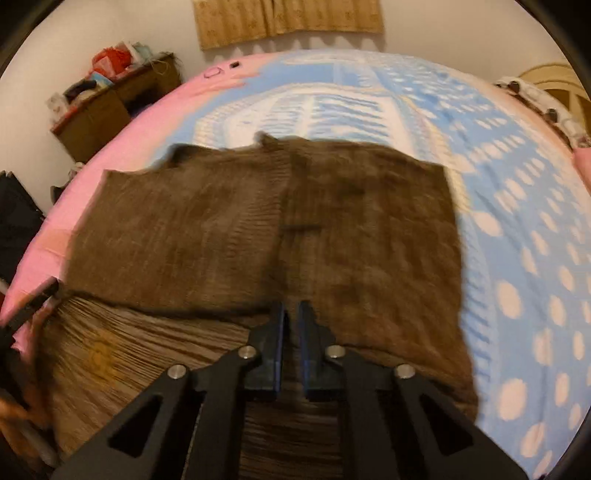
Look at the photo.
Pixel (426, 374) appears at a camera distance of 79 mm.
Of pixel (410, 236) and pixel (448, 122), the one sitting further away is pixel (448, 122).
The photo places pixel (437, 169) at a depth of 150 mm.
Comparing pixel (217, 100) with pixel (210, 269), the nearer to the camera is pixel (210, 269).
